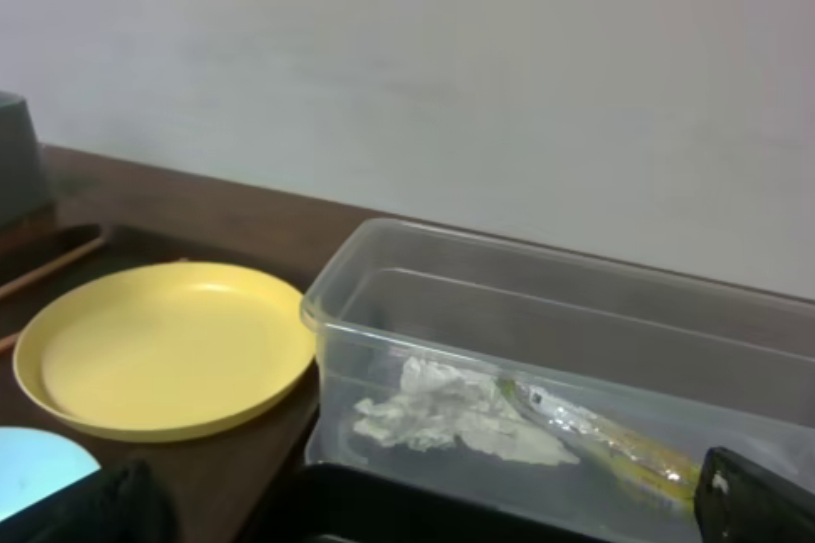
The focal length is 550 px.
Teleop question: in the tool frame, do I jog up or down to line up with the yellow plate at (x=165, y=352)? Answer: Down.
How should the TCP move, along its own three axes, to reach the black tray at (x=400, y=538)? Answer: Left by 0.3 inches; down by 5.5 inches; forward by 4.6 inches.
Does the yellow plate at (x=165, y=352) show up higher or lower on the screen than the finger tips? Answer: Higher.
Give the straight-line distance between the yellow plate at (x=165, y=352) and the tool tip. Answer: 12.5 inches.
